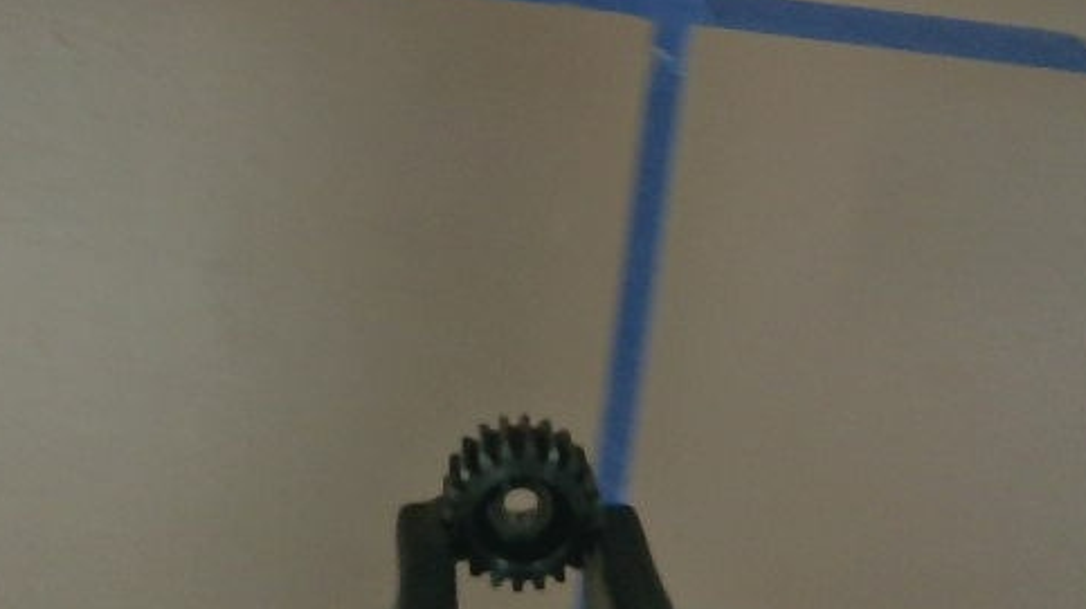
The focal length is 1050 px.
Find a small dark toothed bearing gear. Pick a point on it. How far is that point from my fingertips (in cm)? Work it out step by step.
Where the fingertips would meet: pixel (517, 571), depth ≈ 16.0 cm
Small dark toothed bearing gear: pixel (518, 493), depth ≈ 16.6 cm
Forward = object depth − fingertip depth = 16.6 − 16.0 = 0.6 cm
Right of the fingertips ≈ 0.1 cm
Down from the fingertips ≈ -1.0 cm
Straight-line distance = √(forward² + right² + down²) = √(0.6² + 0.1² + (-1.0)²) = 1.2 cm
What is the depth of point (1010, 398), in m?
0.297
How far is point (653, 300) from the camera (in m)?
0.300
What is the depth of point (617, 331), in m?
0.302
